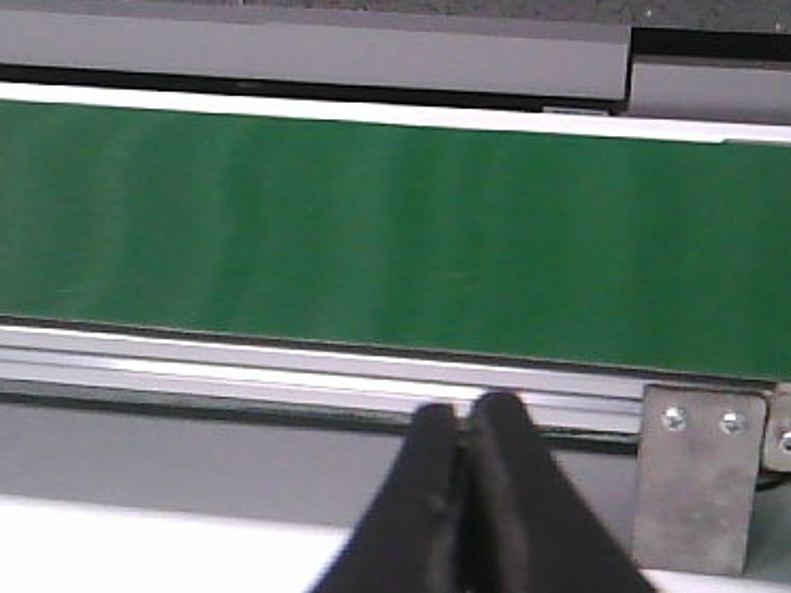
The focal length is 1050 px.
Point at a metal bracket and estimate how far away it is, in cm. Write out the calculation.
Position in the image: (700, 434)
Edge pixels: (641, 474), (755, 485)
Size in the image = sqrt((755 - 641)^2 + (485 - 474)^2) = 115 px
True size ≈ 3.3 cm
Distance = focal length * true size / size in the image = 1050 * 3.3 / 115 = 30.1 cm
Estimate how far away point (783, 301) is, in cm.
32.7
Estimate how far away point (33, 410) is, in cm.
39.0
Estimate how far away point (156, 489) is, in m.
0.356
